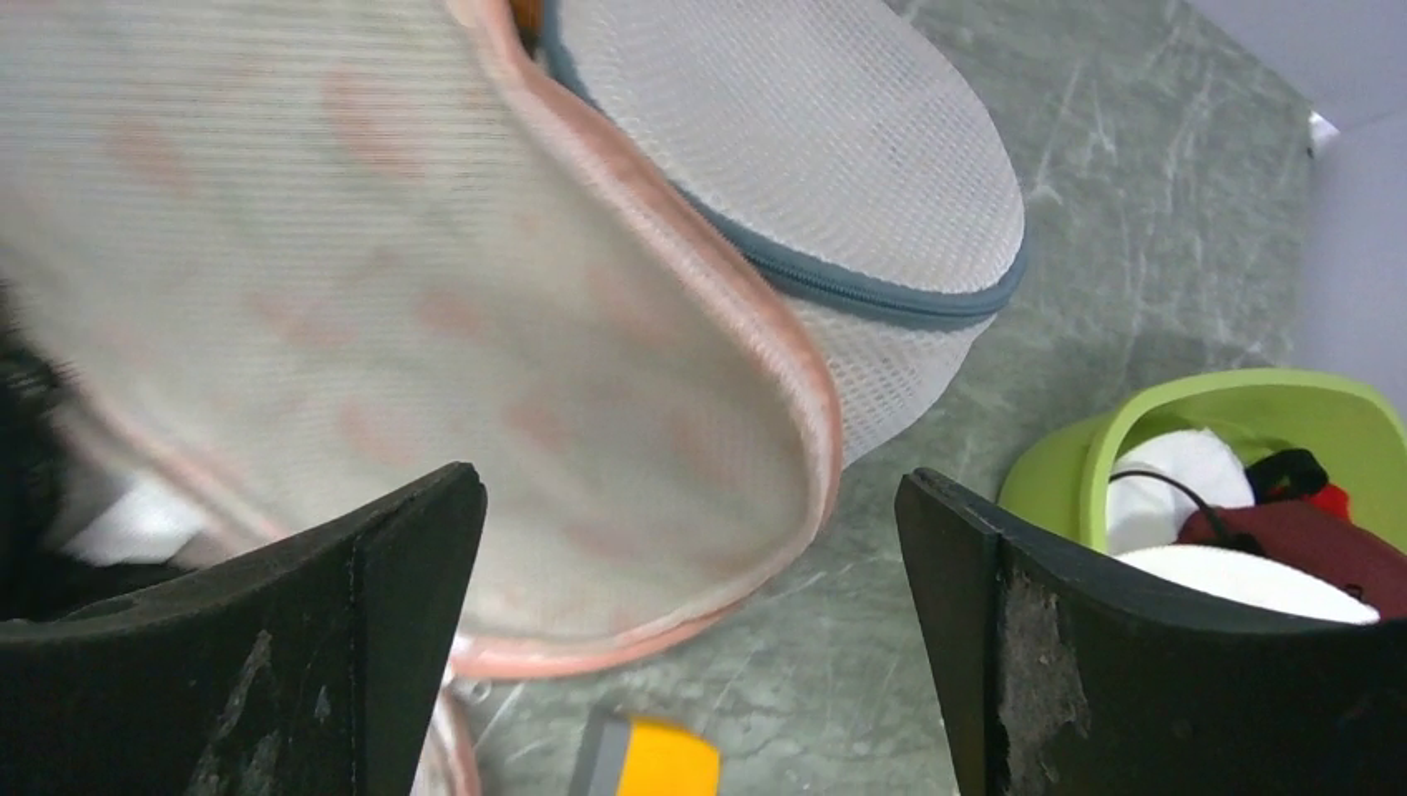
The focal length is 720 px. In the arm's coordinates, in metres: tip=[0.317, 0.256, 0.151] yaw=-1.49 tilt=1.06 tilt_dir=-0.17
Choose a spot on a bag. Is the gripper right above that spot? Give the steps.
Bag: pixel (369, 274)
Where the gripper would land: (580, 487)
Offset right in the picture ≈ -0.067 m
Offset up in the picture ≈ 0.058 m
Picture right, in the arm's axes = (cos(yaw), sin(yaw)) = (cos(-1.49), sin(-1.49)) = (0.081, -0.997)
Picture up, in the arm's axes = (-sin(yaw), cos(yaw)) = (0.997, 0.081)
Move = offset right × picture right + offset up × picture up = -0.067 × (0.081, -0.997) + 0.058 × (0.997, 0.081) = (0.052, 0.071) m
Target = tip + move = (0.317, 0.256) + (0.052, 0.071) = (0.369, 0.327) m
Distance to move = √(0.052² + 0.071²) = 0.088 m
Lined up (within 0.02 m)? 0.088 ≥ 0.02, so no
